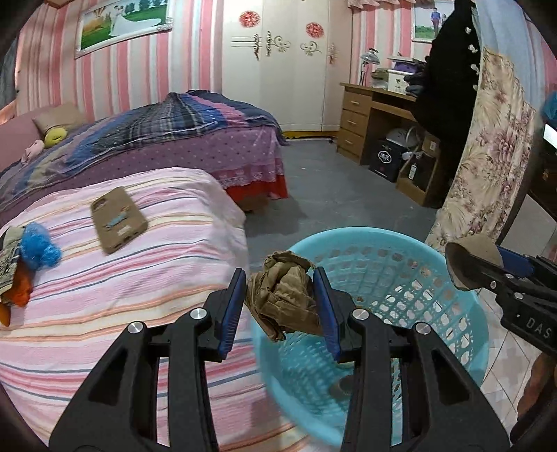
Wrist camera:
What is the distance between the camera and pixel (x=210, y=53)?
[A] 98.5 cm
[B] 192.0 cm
B
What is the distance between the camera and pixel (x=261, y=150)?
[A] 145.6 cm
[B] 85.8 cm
B
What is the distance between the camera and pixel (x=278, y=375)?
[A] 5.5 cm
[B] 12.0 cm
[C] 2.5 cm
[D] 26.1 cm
B
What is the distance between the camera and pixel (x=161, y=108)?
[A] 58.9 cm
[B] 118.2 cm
B
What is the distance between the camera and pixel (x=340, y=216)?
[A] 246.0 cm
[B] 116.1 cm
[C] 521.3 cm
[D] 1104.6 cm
B
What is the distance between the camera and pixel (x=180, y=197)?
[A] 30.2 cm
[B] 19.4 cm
A
